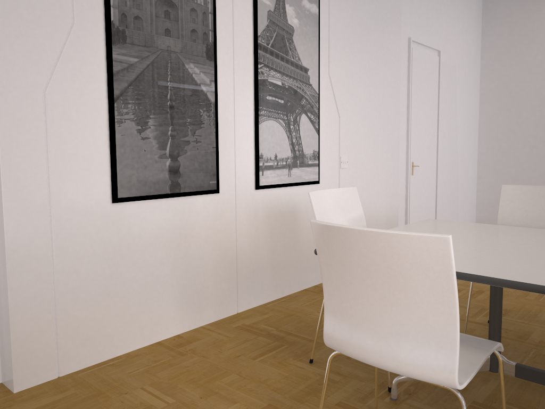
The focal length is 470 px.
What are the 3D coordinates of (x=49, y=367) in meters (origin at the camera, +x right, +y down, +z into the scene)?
(-1.14, 0.88, 2.40)

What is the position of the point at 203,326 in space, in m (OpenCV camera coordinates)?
(-0.46, 0.88, 3.13)

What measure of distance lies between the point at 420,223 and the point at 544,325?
1196mm

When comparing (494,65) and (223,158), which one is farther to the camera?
(494,65)

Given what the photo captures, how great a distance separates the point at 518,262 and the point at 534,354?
1.19 metres

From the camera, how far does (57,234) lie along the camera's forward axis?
7.86 feet

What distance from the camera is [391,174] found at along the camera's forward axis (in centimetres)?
500

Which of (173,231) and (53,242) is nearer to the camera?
(53,242)

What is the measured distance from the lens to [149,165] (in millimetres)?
2758

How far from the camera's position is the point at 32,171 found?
229 centimetres

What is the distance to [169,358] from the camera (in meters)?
2.65

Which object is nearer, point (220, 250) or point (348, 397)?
point (348, 397)

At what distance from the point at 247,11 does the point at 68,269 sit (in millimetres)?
2066

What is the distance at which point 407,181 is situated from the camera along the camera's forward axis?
220 inches

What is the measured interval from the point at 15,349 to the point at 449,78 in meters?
5.98

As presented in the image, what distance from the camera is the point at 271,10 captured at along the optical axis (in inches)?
136

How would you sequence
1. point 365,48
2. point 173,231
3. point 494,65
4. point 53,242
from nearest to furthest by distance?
point 53,242 < point 173,231 < point 365,48 < point 494,65

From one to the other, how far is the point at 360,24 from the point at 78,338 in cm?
353

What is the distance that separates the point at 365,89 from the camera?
452 centimetres

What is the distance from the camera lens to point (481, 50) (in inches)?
285

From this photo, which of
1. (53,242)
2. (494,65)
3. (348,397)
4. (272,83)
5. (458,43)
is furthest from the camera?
(494,65)

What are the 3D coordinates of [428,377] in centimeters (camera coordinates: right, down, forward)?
(47, 55, 140)

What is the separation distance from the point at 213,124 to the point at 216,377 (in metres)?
1.56
